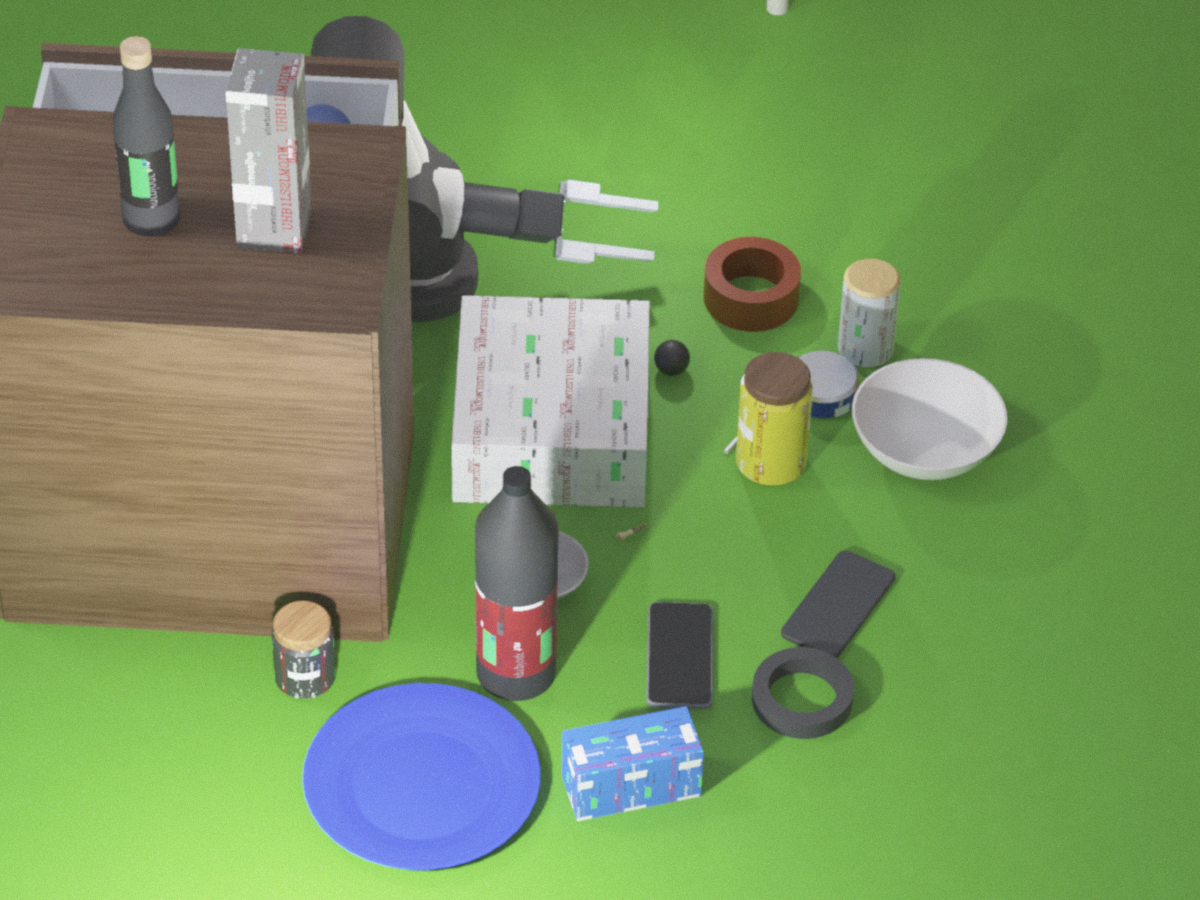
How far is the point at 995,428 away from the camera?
4.29 m

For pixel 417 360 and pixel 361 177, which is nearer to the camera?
pixel 361 177

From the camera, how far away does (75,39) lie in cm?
479.0

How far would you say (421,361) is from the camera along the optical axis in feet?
14.43

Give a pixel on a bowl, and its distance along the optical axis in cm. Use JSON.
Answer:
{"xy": [929, 418], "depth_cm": 434.2}

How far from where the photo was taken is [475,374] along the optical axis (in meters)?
4.25

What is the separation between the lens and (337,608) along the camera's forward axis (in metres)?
4.06

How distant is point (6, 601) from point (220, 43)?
1000 millimetres

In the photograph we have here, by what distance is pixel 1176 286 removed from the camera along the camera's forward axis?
14.800ft

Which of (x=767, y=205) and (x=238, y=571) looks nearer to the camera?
(x=238, y=571)

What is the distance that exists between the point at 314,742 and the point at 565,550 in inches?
15.34

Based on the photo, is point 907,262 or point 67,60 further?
point 907,262

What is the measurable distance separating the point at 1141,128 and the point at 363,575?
4.220 feet

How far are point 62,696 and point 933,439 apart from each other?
3.442 ft

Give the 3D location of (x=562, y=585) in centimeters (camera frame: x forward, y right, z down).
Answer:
(415.5, -4.2, 15.1)

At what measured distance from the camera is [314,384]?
380.9 cm

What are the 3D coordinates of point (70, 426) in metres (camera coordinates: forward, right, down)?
(3.875, -0.551, -0.024)

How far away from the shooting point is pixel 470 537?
4.21m
